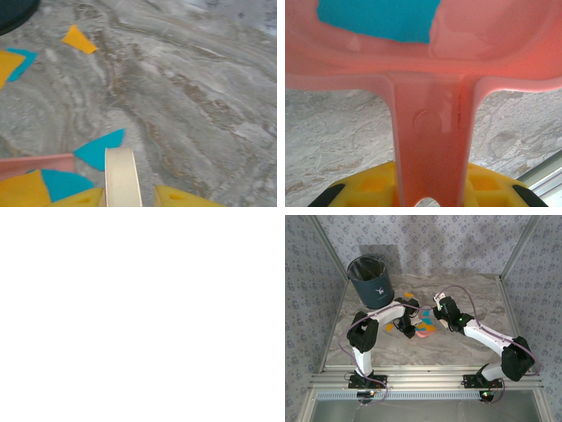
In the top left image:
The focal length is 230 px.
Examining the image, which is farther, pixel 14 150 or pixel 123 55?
pixel 123 55

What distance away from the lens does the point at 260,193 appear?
0.941ft

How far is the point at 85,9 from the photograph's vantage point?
1.405 ft

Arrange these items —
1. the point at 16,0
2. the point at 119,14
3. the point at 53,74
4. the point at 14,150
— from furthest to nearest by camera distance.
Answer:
1. the point at 119,14
2. the point at 16,0
3. the point at 53,74
4. the point at 14,150

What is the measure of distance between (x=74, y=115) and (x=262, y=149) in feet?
0.848

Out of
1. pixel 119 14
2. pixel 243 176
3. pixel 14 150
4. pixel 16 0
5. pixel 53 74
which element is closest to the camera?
pixel 14 150

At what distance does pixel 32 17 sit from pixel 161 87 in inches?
10.13

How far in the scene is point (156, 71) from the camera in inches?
14.55

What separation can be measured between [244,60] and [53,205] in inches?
16.10

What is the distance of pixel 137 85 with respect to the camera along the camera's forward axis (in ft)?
1.147

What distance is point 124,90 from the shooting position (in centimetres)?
34.2

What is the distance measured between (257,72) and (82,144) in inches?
12.06

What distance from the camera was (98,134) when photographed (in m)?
0.300

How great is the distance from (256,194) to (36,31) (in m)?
0.403

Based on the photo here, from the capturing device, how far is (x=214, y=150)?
1.017 ft

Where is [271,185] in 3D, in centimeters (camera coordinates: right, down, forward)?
(16.6, 10.3, 29.4)

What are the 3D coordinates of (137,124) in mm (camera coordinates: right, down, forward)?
(-2, 29, 315)

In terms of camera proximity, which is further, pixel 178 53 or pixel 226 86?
pixel 178 53

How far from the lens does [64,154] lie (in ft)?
0.911

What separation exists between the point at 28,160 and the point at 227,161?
247 mm

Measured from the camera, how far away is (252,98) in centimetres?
36.5

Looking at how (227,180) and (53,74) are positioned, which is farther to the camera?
(53,74)

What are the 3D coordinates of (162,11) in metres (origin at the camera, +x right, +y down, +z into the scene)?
(0.046, -0.176, 0.451)
